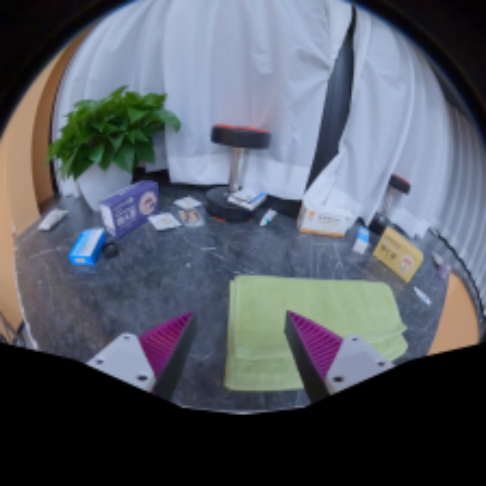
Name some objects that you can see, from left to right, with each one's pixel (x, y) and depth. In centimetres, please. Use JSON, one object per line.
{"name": "blue small box", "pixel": [90, 244], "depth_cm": 33.3}
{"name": "purple box", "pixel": [129, 209], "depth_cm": 41.3}
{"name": "white small packet", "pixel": [161, 222], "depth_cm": 48.4}
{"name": "white small packet", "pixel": [187, 202], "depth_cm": 59.5}
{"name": "white small packet", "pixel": [189, 218], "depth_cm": 52.6}
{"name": "black round stand", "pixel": [218, 205], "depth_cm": 51.3}
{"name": "black tape roll", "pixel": [224, 135], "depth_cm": 40.8}
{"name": "green folded towel", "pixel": [259, 354], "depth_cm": 23.1}
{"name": "white orange box", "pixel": [335, 222], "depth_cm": 54.1}
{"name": "blue white small box", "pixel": [363, 235], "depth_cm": 52.2}
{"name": "black round stand", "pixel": [378, 224], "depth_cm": 64.4}
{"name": "yellow box", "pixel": [393, 250], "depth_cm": 44.5}

